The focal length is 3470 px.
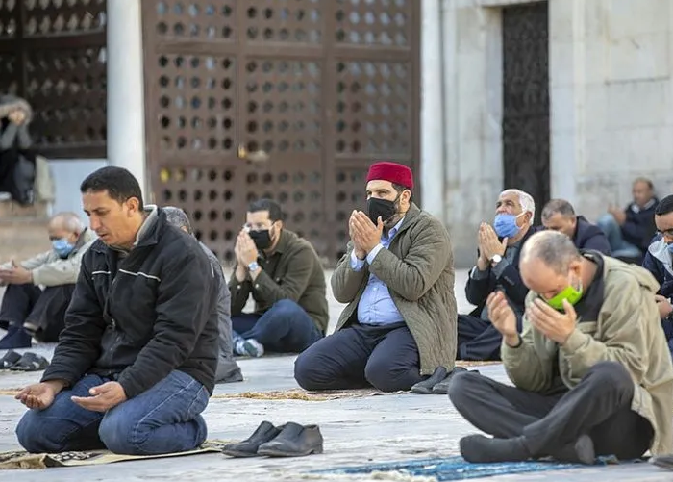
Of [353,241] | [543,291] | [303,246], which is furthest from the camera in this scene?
[303,246]

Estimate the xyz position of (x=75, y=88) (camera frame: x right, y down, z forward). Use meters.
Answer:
(-2.90, -1.69, 38.59)

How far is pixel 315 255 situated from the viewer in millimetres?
24250

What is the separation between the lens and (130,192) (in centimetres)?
1363

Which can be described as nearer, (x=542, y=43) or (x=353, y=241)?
(x=353, y=241)

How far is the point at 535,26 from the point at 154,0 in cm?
511

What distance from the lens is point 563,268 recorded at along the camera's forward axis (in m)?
12.2

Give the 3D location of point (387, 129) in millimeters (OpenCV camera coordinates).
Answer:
(607, -1315, 40905)

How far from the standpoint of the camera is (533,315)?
1216cm

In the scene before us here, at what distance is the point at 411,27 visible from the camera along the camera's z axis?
41.0m

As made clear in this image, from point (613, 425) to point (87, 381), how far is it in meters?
2.62

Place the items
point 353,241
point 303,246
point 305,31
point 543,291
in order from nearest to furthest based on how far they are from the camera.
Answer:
1. point 543,291
2. point 353,241
3. point 303,246
4. point 305,31

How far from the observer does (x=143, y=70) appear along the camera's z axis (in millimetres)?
37594

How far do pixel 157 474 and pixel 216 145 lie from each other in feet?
86.1

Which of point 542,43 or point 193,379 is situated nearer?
point 193,379

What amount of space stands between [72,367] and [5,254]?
74.2ft

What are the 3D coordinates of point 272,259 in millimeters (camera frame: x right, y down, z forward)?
(-444, 127, 24094)

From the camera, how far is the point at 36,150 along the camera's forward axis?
38970mm

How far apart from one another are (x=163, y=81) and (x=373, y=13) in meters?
3.38

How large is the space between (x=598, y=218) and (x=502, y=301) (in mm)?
26120

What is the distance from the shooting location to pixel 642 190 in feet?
120

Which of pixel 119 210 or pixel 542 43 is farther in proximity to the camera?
pixel 542 43

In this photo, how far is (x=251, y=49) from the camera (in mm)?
38687
